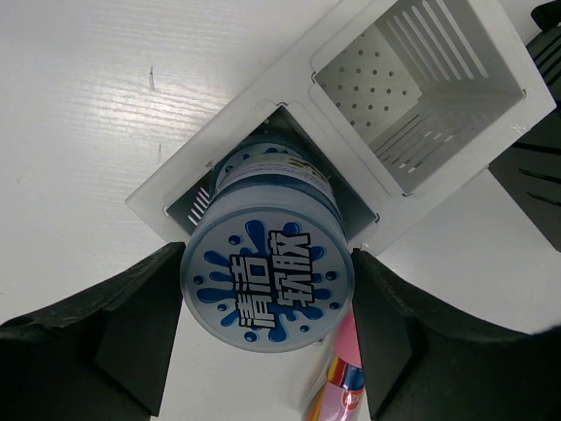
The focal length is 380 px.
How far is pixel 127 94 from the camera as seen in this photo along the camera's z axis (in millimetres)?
284

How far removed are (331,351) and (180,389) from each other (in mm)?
147

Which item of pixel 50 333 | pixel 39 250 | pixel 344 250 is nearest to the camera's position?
pixel 50 333

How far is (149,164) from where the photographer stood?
11.78 inches

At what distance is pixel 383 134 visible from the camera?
0.288 meters

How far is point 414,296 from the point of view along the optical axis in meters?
0.094

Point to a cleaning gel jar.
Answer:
(266, 285)

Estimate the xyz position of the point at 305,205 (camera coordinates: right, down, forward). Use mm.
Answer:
(8, -2, 125)

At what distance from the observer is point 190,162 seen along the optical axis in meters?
0.175

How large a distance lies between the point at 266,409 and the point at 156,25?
35.2 centimetres

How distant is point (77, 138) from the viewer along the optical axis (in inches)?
11.38

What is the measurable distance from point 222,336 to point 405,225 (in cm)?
11.0

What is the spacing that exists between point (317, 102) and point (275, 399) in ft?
1.009

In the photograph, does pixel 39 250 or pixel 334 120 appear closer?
pixel 334 120

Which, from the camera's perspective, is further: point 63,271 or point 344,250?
point 63,271

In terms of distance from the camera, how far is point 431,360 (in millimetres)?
66

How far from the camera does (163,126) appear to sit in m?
0.292

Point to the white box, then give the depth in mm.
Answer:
[227, 131], 172 mm

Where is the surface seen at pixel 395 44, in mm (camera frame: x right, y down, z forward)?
(79, -115, 263)
